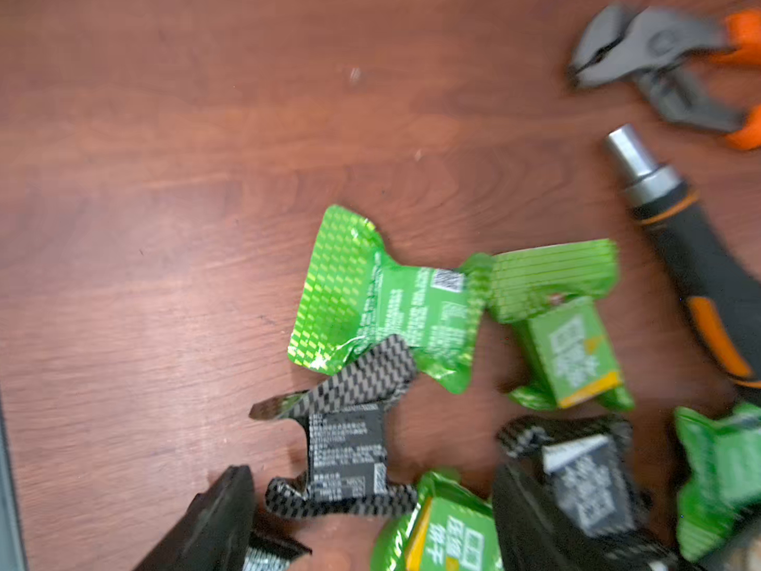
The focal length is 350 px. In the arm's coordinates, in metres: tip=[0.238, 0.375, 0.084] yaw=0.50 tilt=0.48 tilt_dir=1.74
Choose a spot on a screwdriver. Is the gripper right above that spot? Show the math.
Screwdriver: pixel (719, 284)
Spot straight below the gripper: (359, 416)
Error right in the picture ≈ 0.163 m
Error up in the picture ≈ 0.053 m
Picture right, in the arm's axes = (cos(yaw), sin(yaw)) = (cos(0.50), sin(0.50)) = (0.878, 0.479)
Picture up, in the arm's axes = (-sin(yaw), cos(yaw)) = (-0.479, 0.878)
Move = error right × picture right + error up × picture up = 0.163 × (0.878, 0.479) + 0.053 × (-0.479, 0.878) = (0.118, 0.125) m
New position = tip + move = (0.238, 0.375) + (0.118, 0.125) = (0.356, 0.500) m
Distance to move = √(0.118² + 0.125²) = 0.172 m
Lined up (within 0.02 m)? 0.172 ≥ 0.02, so no
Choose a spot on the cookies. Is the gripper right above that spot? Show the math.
Cookies: pixel (379, 305)
Spot straight below the gripper: (359, 416)
Error right in the picture ≈ 0.009 m
Error up in the picture ≈ 0.044 m
Picture right, in the arm's axes = (cos(yaw), sin(yaw)) = (cos(0.50), sin(0.50)) = (0.878, 0.479)
Picture up, in the arm's axes = (-sin(yaw), cos(yaw)) = (-0.479, 0.878)
Move = error right × picture right + error up × picture up = 0.009 × (0.878, 0.479) + 0.044 × (-0.479, 0.878) = (-0.013, 0.043) m
New position = tip + move = (0.238, 0.375) + (-0.013, 0.043) = (0.225, 0.418) m
Distance to move = √((-0.013)² + 0.043²) = 0.045 m
Lined up (within 0.02 m)? 0.045 ≥ 0.02, so no
